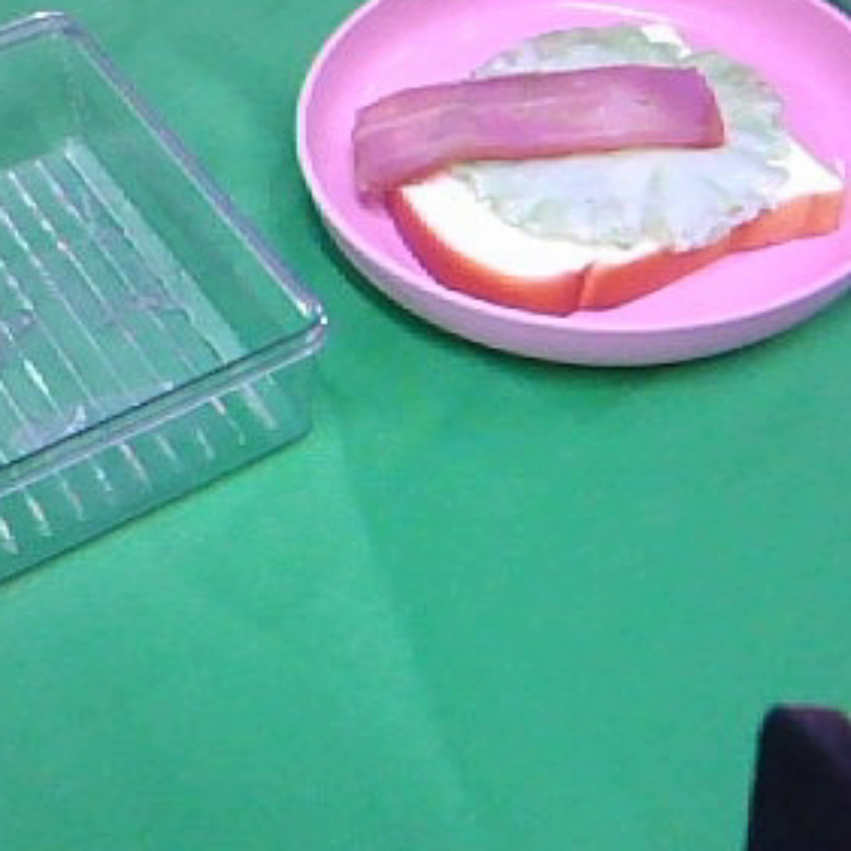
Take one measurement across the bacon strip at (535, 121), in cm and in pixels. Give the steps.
Actual size ≈ 12.3 cm
Edge pixels: (355, 151), (710, 93)
Size in the image = √((710 - 355)² + (151 - 93)²) = 360 px
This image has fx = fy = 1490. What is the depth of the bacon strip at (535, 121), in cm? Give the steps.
Distance from the camera = focal length · actual size / size in the image = 1490 · 12.3 / 360 = 50.9 cm
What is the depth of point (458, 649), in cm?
41.3
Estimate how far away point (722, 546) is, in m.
0.43
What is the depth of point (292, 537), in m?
0.44
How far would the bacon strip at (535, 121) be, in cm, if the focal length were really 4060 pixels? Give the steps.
Distance from the camera = focal length · actual size / size in the image = 4060 · 12.3 / 360 = 138.7 cm
